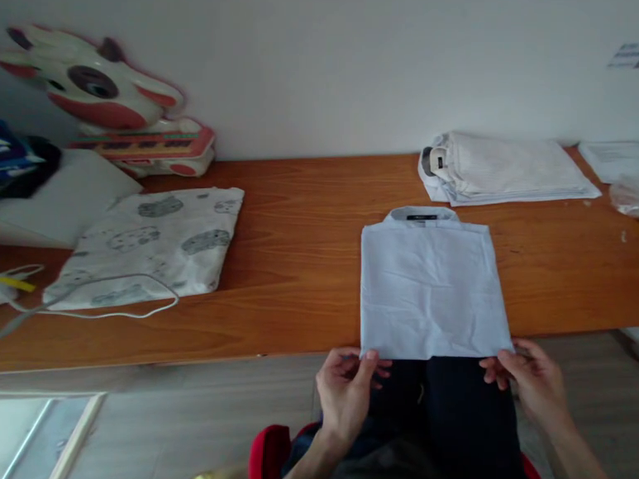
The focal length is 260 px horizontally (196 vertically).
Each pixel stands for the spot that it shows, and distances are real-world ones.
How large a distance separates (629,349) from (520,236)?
82.6 cm

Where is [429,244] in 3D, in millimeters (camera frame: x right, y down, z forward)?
(197, 12, 434)

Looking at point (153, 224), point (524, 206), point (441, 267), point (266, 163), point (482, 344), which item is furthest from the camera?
point (266, 163)

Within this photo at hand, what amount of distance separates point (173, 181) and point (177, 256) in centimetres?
31.3

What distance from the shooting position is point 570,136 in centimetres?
55.9

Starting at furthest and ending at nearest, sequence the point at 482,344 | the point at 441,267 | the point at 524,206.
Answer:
the point at 524,206 > the point at 441,267 > the point at 482,344

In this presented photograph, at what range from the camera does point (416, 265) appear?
415 mm

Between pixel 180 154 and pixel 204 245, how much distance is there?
0.277 meters

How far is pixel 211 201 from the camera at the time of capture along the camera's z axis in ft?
2.052

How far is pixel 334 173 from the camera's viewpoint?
25.29 inches

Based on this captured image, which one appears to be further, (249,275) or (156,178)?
(156,178)

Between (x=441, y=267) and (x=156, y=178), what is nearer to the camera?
(x=441, y=267)

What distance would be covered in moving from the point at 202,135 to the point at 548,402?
2.862ft

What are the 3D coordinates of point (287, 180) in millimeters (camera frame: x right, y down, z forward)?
(-68, -184, 653)

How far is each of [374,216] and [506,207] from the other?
0.286 m

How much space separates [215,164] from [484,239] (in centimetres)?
69.9

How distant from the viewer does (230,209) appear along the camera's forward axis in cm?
59.8

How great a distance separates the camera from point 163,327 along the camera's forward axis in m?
0.475

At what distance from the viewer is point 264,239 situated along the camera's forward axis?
0.545m

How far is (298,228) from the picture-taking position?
0.549 metres

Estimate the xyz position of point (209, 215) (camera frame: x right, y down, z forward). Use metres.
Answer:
(-0.211, -0.062, 0.595)

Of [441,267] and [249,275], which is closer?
[441,267]

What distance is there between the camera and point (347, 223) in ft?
1.751
